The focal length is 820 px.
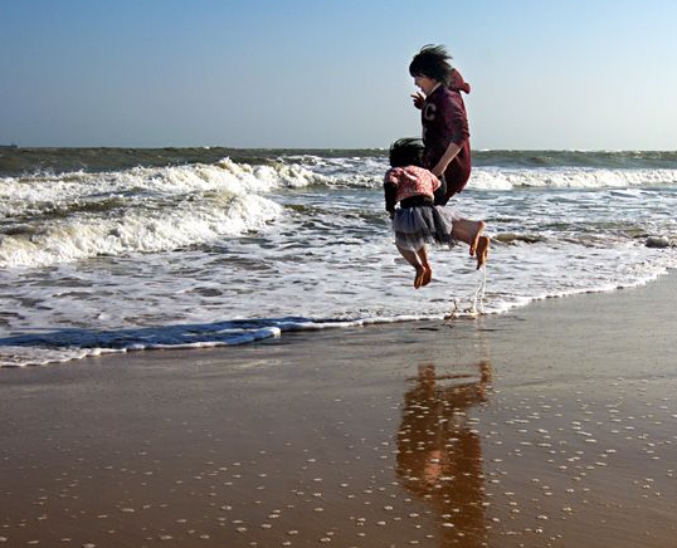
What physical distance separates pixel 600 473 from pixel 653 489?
0.60 feet

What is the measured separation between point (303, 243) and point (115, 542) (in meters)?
8.67

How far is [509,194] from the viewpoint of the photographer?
2199cm

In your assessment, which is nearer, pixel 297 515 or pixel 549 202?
pixel 297 515

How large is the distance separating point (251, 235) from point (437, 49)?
653 centimetres

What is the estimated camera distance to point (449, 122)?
5.41 metres

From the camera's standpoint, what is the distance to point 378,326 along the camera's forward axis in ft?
19.4

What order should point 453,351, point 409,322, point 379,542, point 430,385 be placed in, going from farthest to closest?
point 409,322 > point 453,351 > point 430,385 > point 379,542

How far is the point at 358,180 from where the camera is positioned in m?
25.3

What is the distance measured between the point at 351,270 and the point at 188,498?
6041mm

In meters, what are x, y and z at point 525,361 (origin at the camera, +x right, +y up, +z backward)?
(1.04, -0.49, -4.61)

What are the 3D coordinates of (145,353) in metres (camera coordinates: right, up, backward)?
(-1.19, -0.49, -5.02)

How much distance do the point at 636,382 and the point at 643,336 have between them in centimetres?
134

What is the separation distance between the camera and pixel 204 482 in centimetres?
273

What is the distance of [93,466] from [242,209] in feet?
34.7

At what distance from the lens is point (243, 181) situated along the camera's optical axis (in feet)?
78.3

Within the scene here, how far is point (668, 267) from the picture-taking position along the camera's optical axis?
30.4 feet

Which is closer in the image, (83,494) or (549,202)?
(83,494)

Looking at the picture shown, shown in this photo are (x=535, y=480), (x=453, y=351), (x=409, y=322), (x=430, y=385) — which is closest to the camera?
(x=535, y=480)

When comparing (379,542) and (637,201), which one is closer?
(379,542)

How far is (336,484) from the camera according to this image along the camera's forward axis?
8.87 feet

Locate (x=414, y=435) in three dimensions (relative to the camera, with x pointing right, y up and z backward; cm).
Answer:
(30, -64, -327)

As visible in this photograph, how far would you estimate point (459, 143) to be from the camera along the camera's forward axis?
17.6 ft
